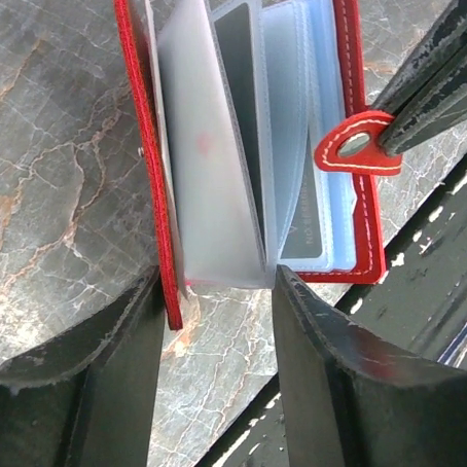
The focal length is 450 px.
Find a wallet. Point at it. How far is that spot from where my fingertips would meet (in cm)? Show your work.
Where the fingertips would meet: at (217, 277), depth ≈ 14.9 cm
Wallet: at (265, 158), depth ≈ 13.6 cm
Ahead = object depth − fingertip depth = 13.6 − 14.9 = -1.3 cm
Right of the fingertips ≈ 1.5 cm
Down from the fingertips ≈ -3.8 cm
Distance = √(ahead² + right² + down²) = √((-1.3)² + 1.5² + (-3.8)²) = 4.3 cm
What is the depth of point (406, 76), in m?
0.10
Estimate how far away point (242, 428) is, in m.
0.20
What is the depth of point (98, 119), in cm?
18.1
